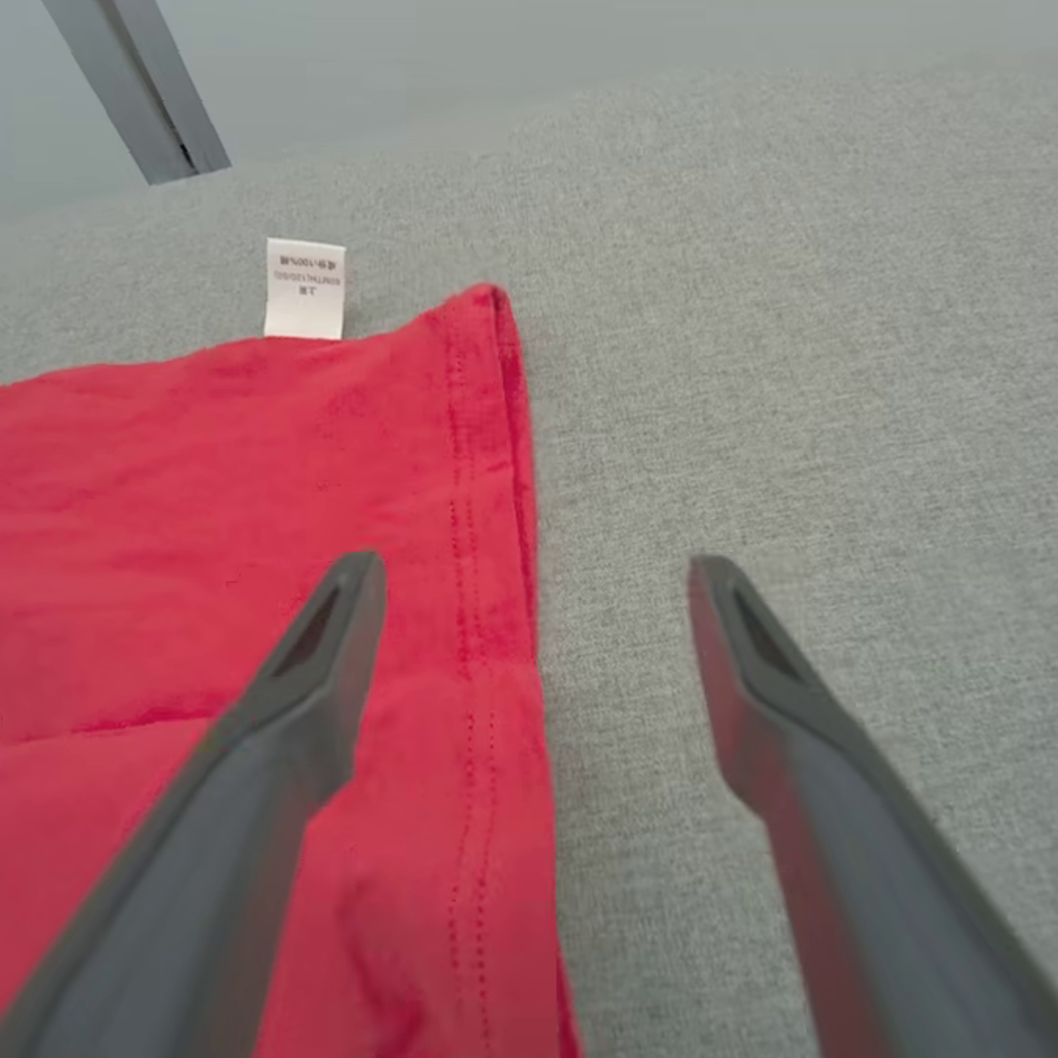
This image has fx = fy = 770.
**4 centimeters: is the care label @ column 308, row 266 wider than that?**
No.

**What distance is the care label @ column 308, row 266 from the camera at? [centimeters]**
The depth is 25.1 centimeters.

